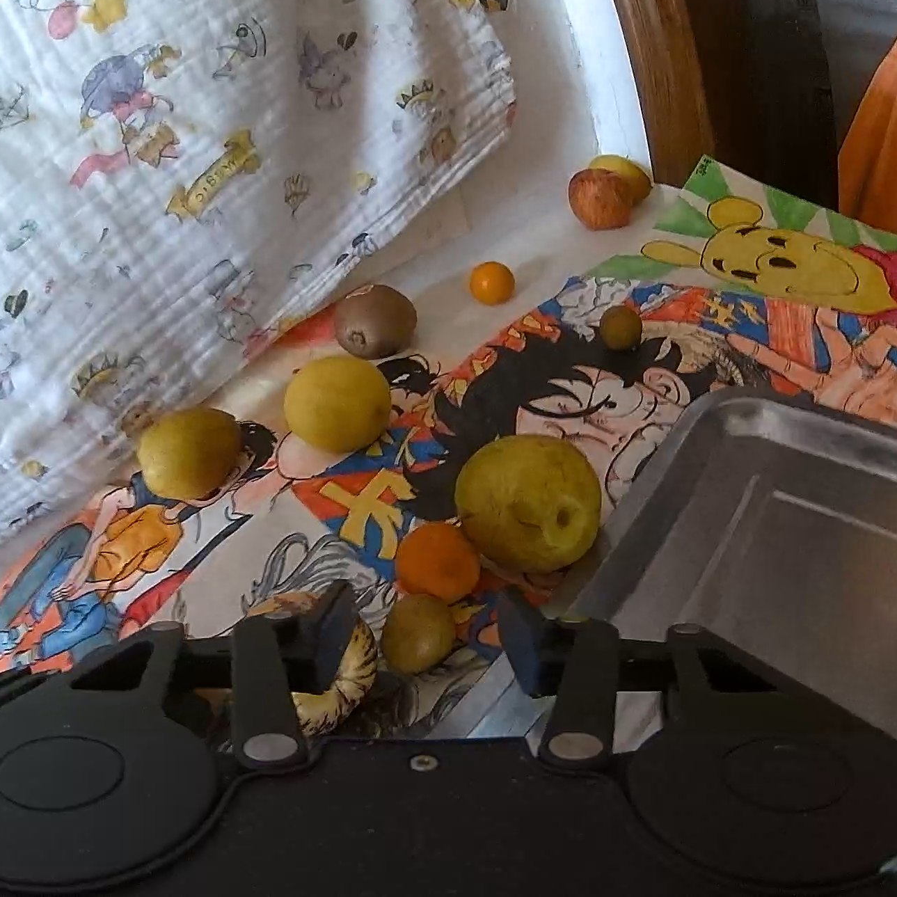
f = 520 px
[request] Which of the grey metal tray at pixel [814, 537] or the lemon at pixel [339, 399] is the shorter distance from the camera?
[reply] grey metal tray
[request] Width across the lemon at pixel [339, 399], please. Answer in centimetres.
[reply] 5.9
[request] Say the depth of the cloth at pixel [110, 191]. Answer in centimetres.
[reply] 23.2
